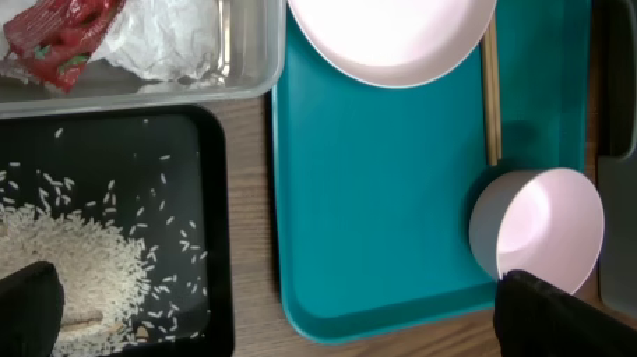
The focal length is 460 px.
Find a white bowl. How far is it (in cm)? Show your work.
Position in the image: (538, 218)
Endpoints: (473, 211), (602, 238)
Span in pixels = √((602 − 473)² + (238 − 211)²) = 132 px
Actual span ≈ 11.7 cm
Distance = focal length × actual span ÷ span in pixels = 460 × 11.7 ÷ 132 = 40.8 cm
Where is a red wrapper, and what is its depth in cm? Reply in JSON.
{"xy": [53, 34], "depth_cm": 24.2}
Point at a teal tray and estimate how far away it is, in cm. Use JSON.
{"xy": [383, 175], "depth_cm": 37.4}
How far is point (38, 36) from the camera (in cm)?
23.7
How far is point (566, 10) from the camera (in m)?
0.417
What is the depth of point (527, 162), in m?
0.421
